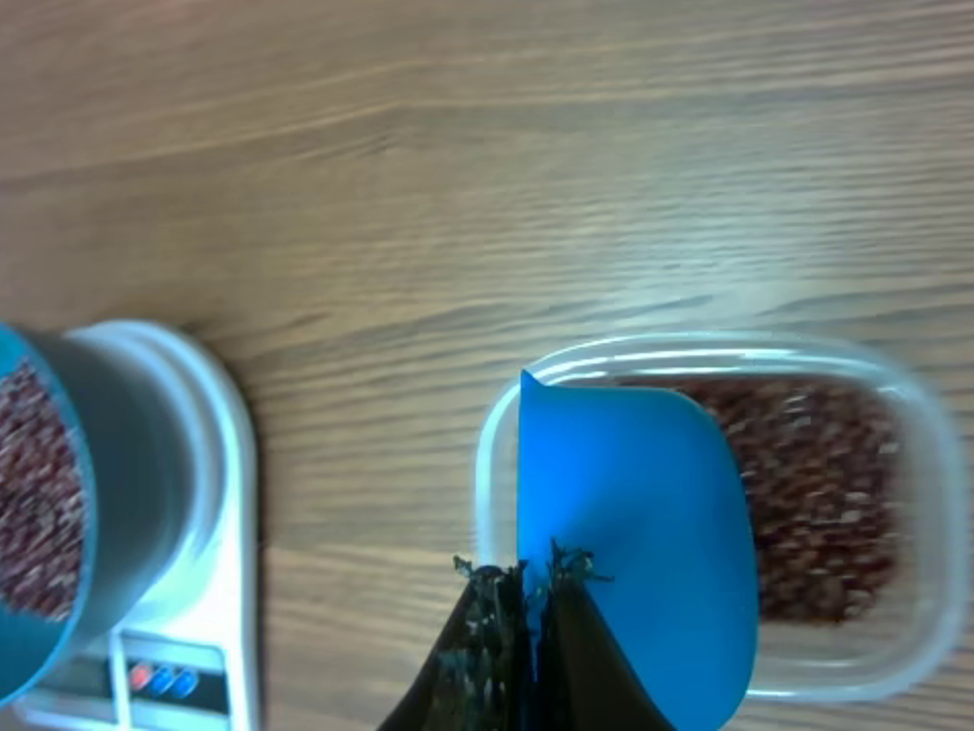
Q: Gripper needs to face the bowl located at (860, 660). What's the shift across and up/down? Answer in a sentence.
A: The lateral and vertical move bringing the gripper in line with the bowl located at (860, 660) is 0.103 metres right and 0.107 metres down.
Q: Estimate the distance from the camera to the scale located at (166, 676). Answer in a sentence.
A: The camera's distance to the scale located at (166, 676) comes out to 0.340 metres.
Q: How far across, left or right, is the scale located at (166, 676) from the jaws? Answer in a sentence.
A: The TCP must translate sideways to align with the scale located at (166, 676), by 0.197 metres left.
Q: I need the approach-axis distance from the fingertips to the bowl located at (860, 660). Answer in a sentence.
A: Measured along the approach axis, the fingertips are short of the bowl located at (860, 660) by 0.084 metres.
